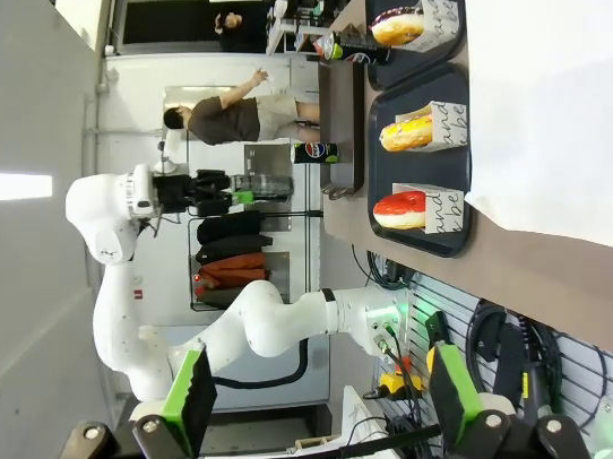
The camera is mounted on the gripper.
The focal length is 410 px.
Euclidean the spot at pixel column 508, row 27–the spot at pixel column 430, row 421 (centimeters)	82.7
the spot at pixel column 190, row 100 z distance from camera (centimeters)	381.1
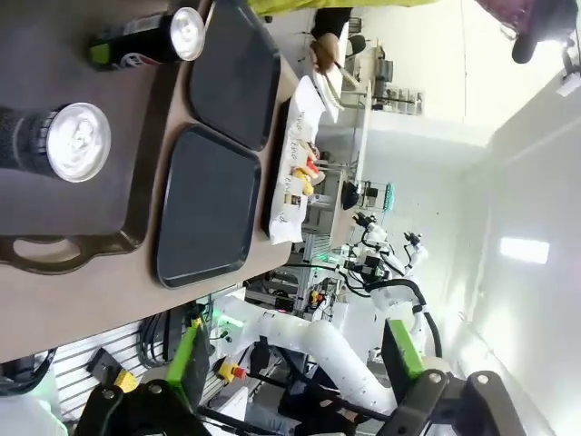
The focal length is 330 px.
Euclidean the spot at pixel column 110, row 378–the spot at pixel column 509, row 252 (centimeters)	387.2
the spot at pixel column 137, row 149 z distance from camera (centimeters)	37.8
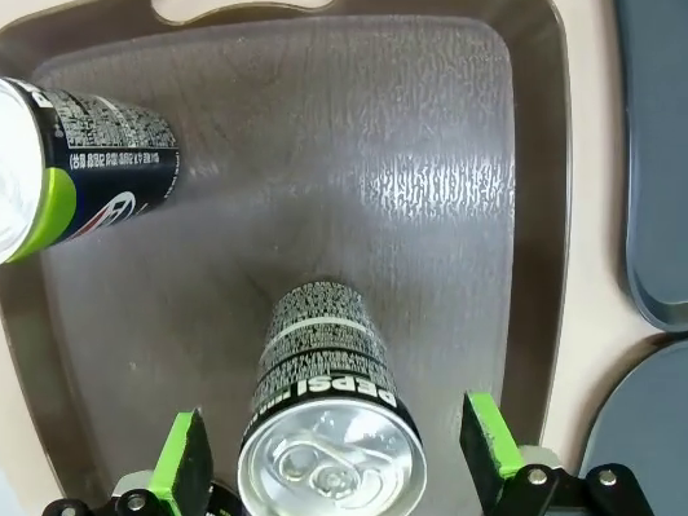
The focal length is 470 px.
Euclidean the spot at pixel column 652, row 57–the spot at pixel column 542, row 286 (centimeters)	14.5
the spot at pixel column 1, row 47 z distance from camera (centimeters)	16.9
